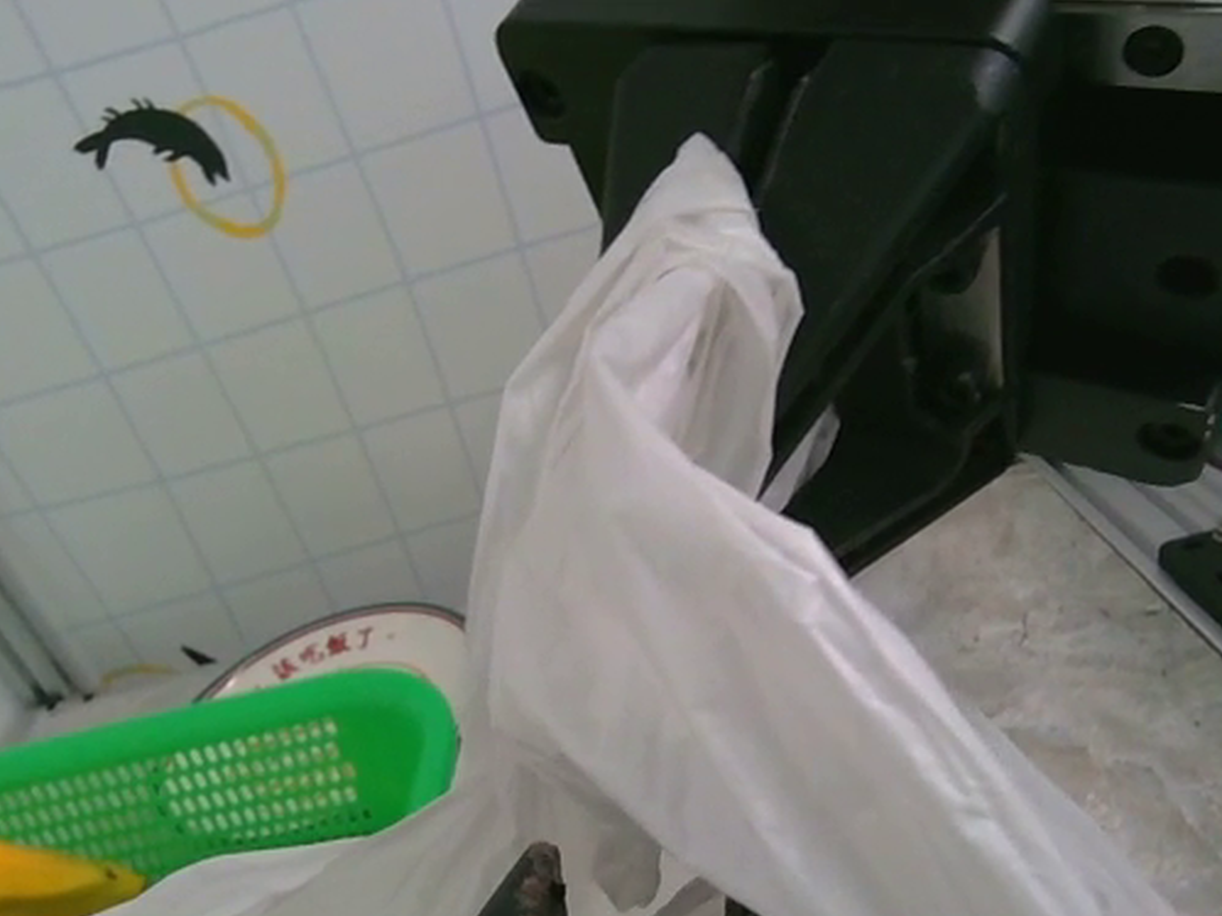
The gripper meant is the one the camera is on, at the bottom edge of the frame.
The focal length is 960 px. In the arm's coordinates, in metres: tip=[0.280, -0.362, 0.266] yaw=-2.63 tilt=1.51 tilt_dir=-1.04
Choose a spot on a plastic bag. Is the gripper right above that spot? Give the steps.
Plastic bag: at (694, 701)
Where the gripper would land: below the image
Gap right in the image: about 0.010 m
Gap up in the image: about -0.006 m (measured in the arm's xy plane; from this camera angle, the point appears above the landing spot)
Image right, in the arm's axes = (cos(yaw), sin(yaw)) = (cos(-2.63), sin(-2.63)) = (-0.872, -0.490)
Image up, in the arm's axes = (-sin(yaw), cos(yaw)) = (0.490, -0.872)
Move = gap right * image right + gap up * image up = 0.010 * (-0.872, -0.490) + (-0.006) * (0.490, -0.872) = (-0.012, 0.000) m
Target = tip + move = (0.280, -0.362) + (-0.012, 0.000) = (0.268, -0.362) m
Distance to move = sqrt((-0.012)^2 + 0.000^2) = 0.012 m
Lined up (within 0.02 m)? 0.012 < 0.02, so yes
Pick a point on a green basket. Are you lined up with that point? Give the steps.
Green basket: at (324, 758)
Where the gripper would land: below the image
Gap right in the image: about -0.199 m
Gap up in the image: about 0.270 m
Image right, in the arm's axes = (cos(yaw), sin(yaw)) = (cos(-2.63), sin(-2.63)) = (-0.872, -0.490)
Image up, in the arm's axes = (-sin(yaw), cos(yaw)) = (0.490, -0.872)
Move = gap right * image right + gap up * image up = -0.199 * (-0.872, -0.490) + 0.270 * (0.490, -0.872) = (0.306, -0.138) m
Target = tip + move = (0.280, -0.362) + (0.306, -0.138) = (0.586, -0.500) m
Distance to move = sqrt(0.306^2 + (-0.138)^2) = 0.336 m
Lined up (within 0.02 m)? 0.336 >= 0.02, so no
